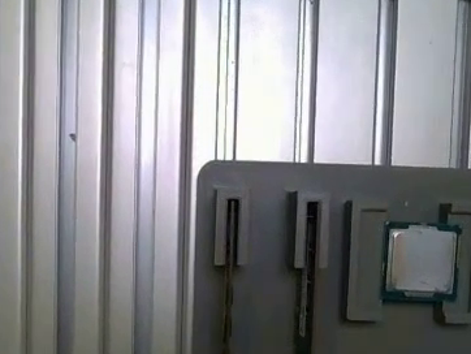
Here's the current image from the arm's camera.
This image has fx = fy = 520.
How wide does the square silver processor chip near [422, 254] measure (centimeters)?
3.3 cm
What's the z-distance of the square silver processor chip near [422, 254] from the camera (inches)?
9.4 in
